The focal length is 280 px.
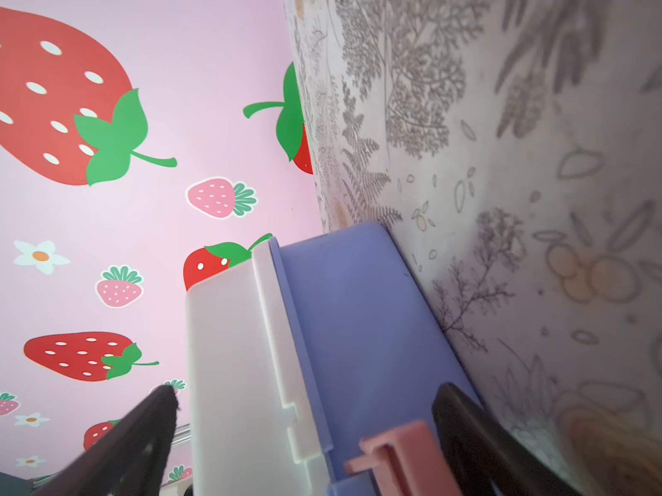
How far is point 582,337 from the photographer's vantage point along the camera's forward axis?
0.237 ft

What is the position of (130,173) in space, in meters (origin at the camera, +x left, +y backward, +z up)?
(0.260, -0.337, 0.090)

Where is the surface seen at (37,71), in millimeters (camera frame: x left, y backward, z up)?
(294, -249, 165)

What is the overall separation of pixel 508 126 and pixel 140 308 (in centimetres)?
58.1

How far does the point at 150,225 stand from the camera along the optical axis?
0.390 metres

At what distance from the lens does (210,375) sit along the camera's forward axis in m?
0.129

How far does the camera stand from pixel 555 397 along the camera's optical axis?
8.6 centimetres

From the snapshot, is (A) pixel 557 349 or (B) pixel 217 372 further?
(B) pixel 217 372

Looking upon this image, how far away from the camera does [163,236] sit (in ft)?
1.338

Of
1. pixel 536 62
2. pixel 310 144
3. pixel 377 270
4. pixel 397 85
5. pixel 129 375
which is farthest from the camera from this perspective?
pixel 129 375

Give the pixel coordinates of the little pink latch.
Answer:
(391, 455)

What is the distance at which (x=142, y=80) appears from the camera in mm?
282

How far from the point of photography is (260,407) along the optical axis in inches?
4.67

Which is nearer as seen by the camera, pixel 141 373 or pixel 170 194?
pixel 170 194

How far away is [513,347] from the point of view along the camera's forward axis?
3.82 inches

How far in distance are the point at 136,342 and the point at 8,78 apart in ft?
1.463

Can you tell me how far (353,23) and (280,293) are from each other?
0.420ft

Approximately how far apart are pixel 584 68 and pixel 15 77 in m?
0.427
